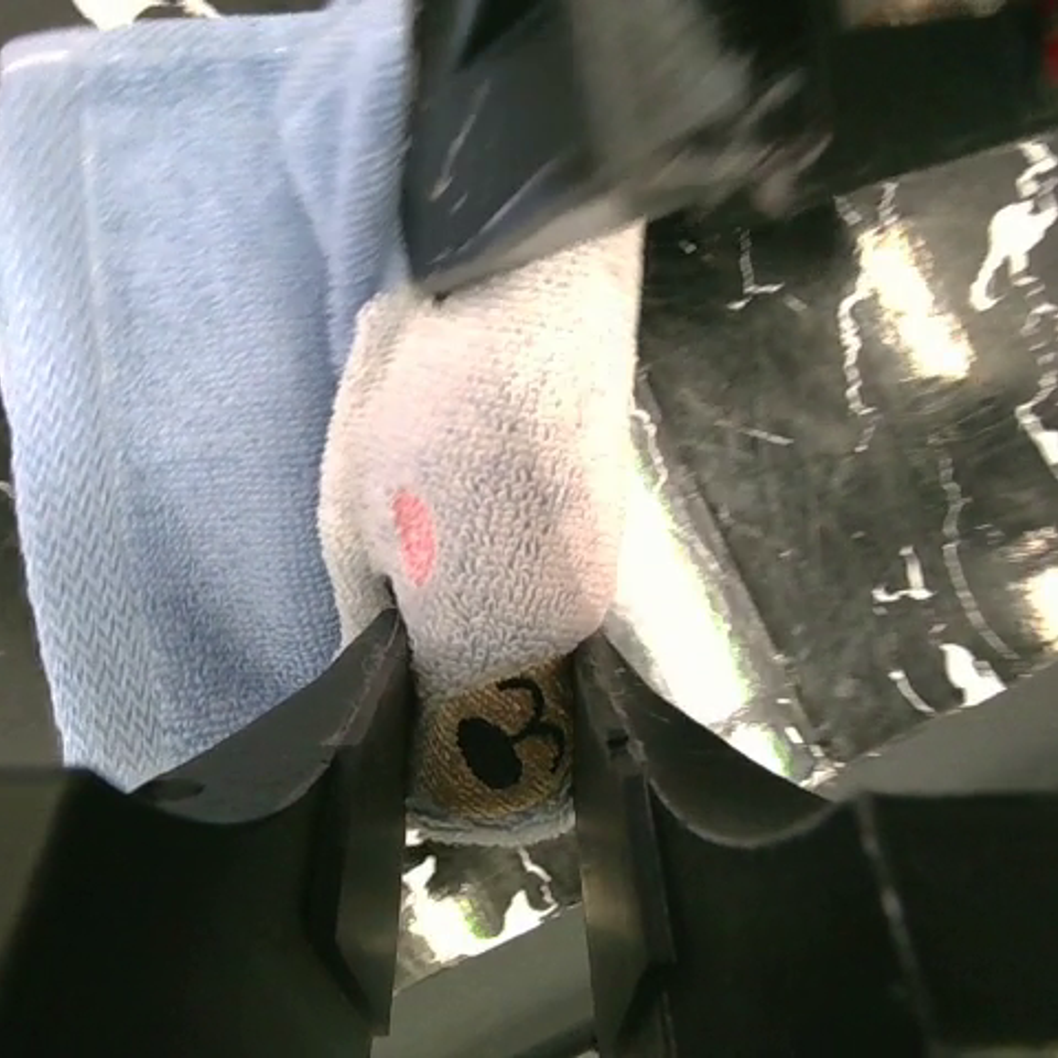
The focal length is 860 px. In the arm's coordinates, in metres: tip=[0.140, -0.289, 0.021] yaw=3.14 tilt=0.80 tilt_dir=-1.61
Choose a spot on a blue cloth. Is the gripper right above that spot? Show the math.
Blue cloth: pixel (181, 181)
Spot straight below the gripper: (494, 648)
Offset right in the image ~ -0.054 m
Offset up in the image ~ 0.080 m
Image right, in the arm's axes = (cos(yaw), sin(yaw)) = (cos(3.14), sin(3.14)) = (-1.000, 0.002)
Image up, in the arm's axes = (-sin(yaw), cos(yaw)) = (-0.002, -1.000)
Move = offset right * image right + offset up * image up = -0.054 * (-1.000, 0.002) + 0.080 * (-0.002, -1.000) = (0.054, -0.080) m
Target = tip + move = (0.140, -0.289) + (0.054, -0.080) = (0.194, -0.369) m
Distance to move = sqrt(0.054**2 + (-0.080)**2) = 0.097 m
Lined up (within 0.02 m)? 0.097 >= 0.02, so no
